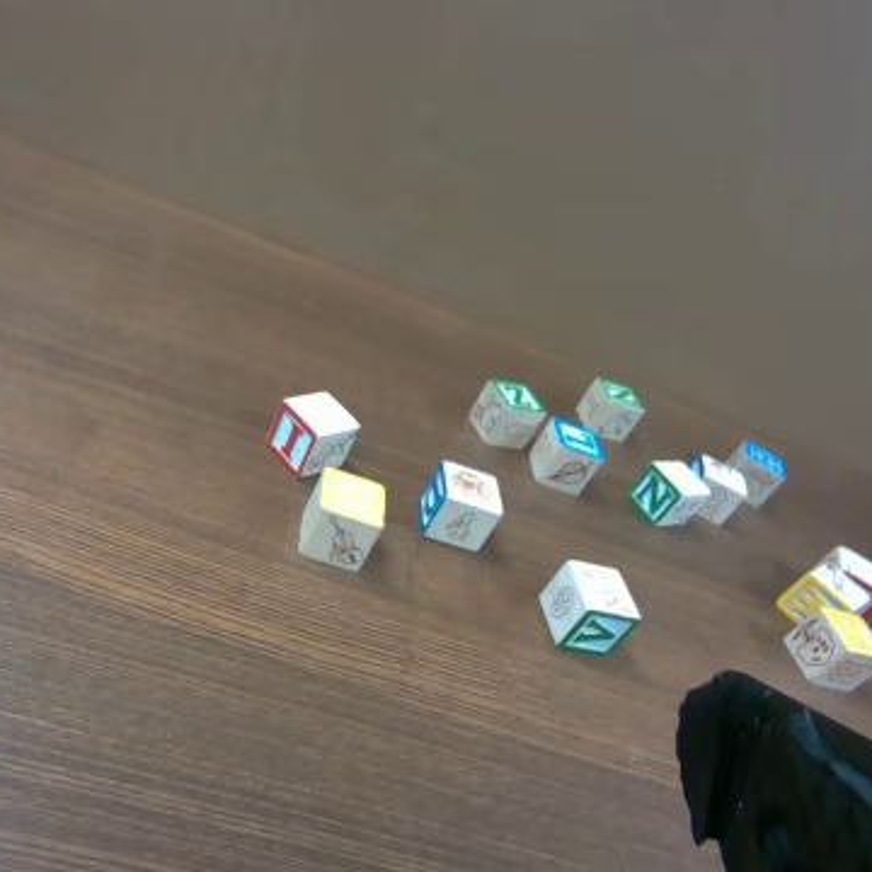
Q: In the camera's frame, what displacement brings the top cube seen at (313, 432) to where the white cube seen at (459, 507) is? Give left/right, up/down and forward/back.
A. right by 71 mm, down by 36 mm and forward by 3 mm
B. right by 71 mm, up by 36 mm and forward by 3 mm
C. left by 71 mm, up by 36 mm and forward by 3 mm
D. left by 71 mm, down by 36 mm and forward by 3 mm
A: A
Q: Considering the gripper fingers open to 50 mm, is the pale wooden cube seen at (347, 507) too wide to fit between them?
A. No
B. Yes
A: A
Q: I need to know whether the white cube seen at (459, 507) is narrow enough for fingers that open to 60 mm. Is it?
A. No
B. Yes
A: B
Q: Check this for me: is the top cube seen at (313, 432) narrower than 80 mm?
A. Yes
B. No
A: A
Q: Looking through the camera, how would the top cube seen at (313, 432) have to move, left/right, up/down and forward/back, to end up at the pale wooden cube seen at (347, 507)?
A. right by 15 mm, down by 33 mm and back by 38 mm
B. right by 15 mm, up by 33 mm and back by 38 mm
A: A
